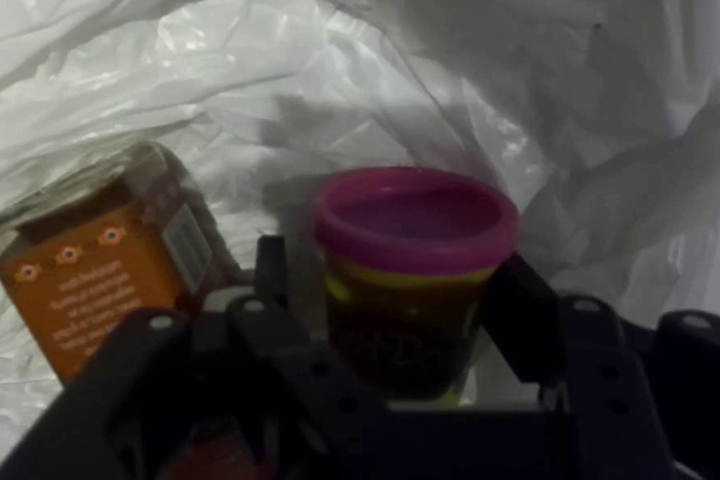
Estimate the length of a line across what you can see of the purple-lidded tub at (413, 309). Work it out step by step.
True span ≈ 3.9 cm
Opposite edges: (324, 281), (486, 284)
Apparent span = √((486 - 324)² + (284 - 281)²) = 162 px
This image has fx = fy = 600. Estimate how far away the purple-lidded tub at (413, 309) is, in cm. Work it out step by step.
Distance from the camera = focal length · true span / apparent span = 600 · 3.9 / 162 = 14.4 cm
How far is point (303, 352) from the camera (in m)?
0.101
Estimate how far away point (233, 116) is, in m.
0.173
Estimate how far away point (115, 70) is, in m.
0.169
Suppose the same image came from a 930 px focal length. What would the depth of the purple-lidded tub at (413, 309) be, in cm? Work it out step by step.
Distance from the camera = focal length · true span / apparent span = 930 · 3.9 / 162 = 22.4 cm
